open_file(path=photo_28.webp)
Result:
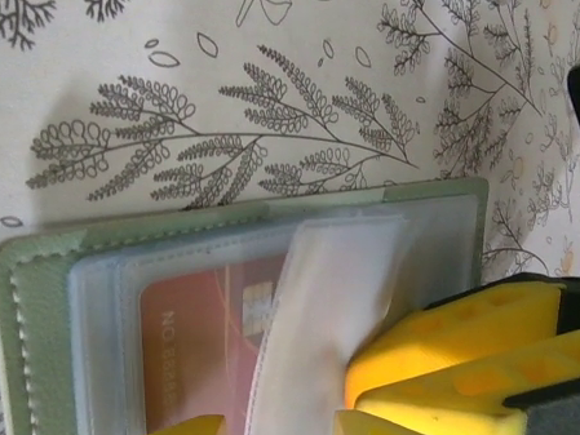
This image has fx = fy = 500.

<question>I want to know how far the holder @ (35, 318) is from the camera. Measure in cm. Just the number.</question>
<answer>8.1</answer>
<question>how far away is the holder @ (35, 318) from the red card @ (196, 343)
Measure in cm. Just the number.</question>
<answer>3.1</answer>
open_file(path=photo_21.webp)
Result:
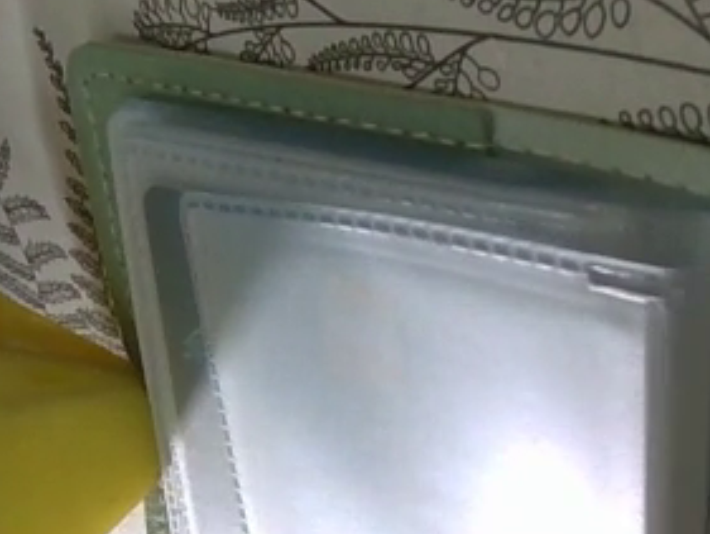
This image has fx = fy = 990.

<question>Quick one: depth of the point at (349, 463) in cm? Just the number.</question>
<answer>11.0</answer>
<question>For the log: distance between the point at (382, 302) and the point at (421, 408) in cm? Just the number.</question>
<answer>1.2</answer>
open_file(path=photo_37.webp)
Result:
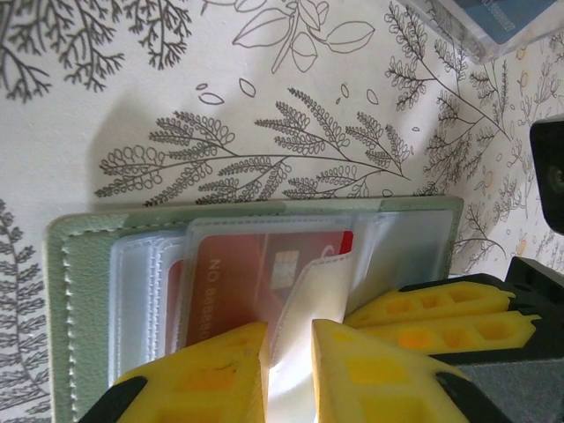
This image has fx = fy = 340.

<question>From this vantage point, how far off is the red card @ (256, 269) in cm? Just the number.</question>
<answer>8.9</answer>
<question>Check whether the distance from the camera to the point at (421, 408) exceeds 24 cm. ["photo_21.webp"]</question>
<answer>No</answer>
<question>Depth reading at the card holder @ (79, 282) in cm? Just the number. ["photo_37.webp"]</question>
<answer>7.3</answer>
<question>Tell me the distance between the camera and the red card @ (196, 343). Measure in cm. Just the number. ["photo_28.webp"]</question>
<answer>9.8</answer>
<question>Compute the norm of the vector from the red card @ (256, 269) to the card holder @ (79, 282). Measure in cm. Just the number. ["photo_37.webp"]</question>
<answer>4.0</answer>
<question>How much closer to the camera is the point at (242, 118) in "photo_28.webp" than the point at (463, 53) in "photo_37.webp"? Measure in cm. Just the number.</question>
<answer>3.1</answer>
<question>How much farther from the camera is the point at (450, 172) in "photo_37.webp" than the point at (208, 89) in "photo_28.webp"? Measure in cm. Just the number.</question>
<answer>5.5</answer>
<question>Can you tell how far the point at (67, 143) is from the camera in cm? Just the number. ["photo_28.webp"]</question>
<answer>8.4</answer>
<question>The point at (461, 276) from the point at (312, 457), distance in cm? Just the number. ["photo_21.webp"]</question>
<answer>3.5</answer>
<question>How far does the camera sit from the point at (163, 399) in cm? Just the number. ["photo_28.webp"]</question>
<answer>9.4</answer>
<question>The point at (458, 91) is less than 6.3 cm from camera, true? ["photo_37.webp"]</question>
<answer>No</answer>
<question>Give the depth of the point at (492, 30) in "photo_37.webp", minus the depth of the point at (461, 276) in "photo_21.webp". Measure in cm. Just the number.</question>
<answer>3.8</answer>
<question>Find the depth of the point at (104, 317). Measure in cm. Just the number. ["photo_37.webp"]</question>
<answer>7.8</answer>
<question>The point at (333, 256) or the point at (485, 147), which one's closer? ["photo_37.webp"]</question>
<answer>point at (333, 256)</answer>
